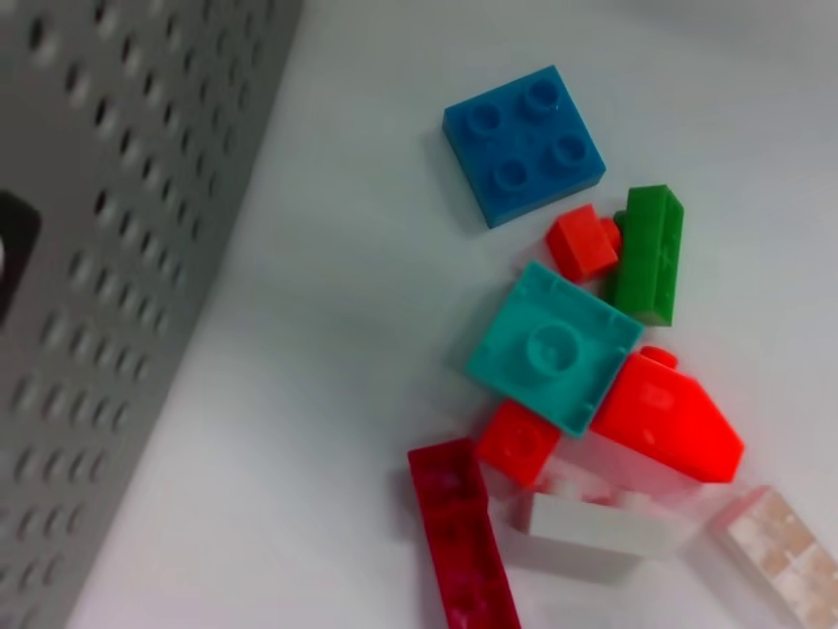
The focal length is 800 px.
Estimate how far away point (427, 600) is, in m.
0.185
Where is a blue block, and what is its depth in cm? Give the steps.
Position in the image: (523, 144)
Endpoints: (462, 171), (582, 120)
Apparent span = sqrt((582 - 462)**2 + (171 - 120)**2) = 130 px
True span ~ 3.2 cm
Depth = focal length * true span / apparent span = 800 * 3.2 / 130 = 19.7 cm
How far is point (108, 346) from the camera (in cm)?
13.9
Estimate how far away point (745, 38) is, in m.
0.214
